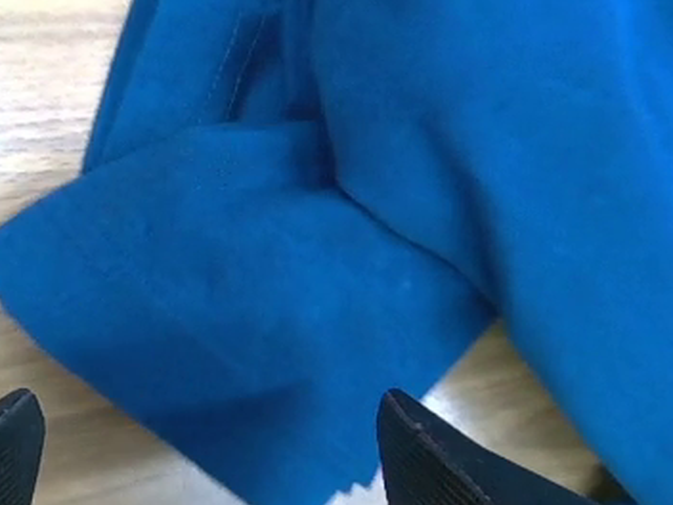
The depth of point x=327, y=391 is 177 millimetres.
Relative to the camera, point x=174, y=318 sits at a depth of 164 millimetres.
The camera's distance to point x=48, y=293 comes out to 158 millimetres.
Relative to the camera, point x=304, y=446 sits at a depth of 177 millimetres.
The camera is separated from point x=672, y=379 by 180 millimetres.
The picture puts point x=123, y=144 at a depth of 172 millimetres.
